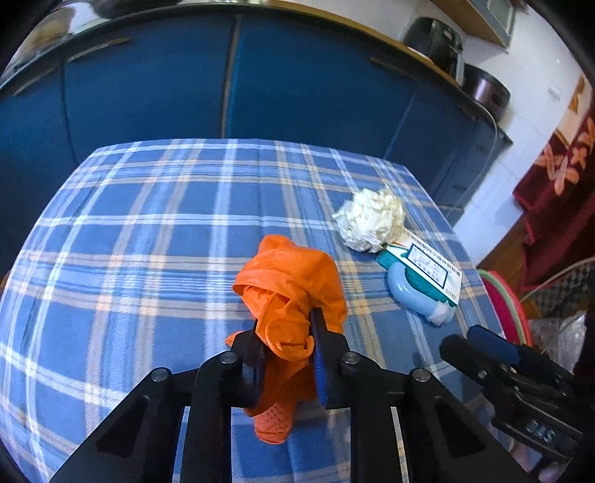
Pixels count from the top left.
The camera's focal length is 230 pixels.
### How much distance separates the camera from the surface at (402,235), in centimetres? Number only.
20.0

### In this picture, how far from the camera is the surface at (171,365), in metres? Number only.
0.111

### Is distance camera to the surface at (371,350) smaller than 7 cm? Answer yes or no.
No

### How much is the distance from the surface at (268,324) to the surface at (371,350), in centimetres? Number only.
9.0

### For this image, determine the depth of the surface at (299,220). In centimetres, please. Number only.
21.1

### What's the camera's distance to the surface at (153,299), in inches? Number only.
5.3

